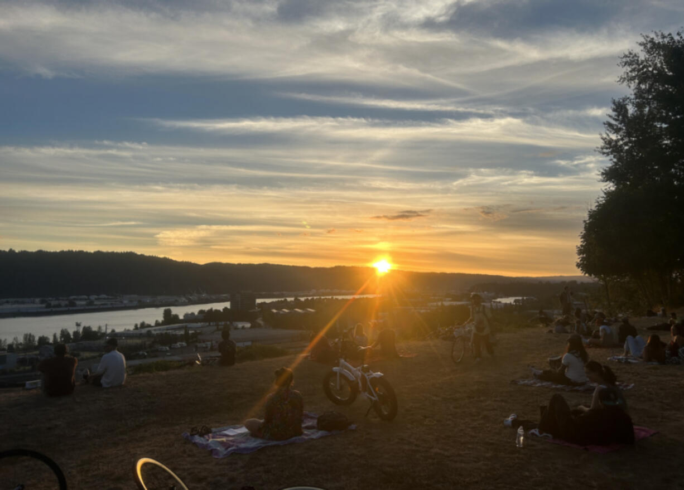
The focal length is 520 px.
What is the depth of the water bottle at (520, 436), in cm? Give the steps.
Edge pixels: (521, 426), (519, 447)
True size ≈ 29.2 cm
Size in the image = √((521 - 519)² + (447 - 426)²) = 21 px
Distance from the camera = focal length · true size / size in the image = 520 · 29.2 / 21 = 723.0 cm
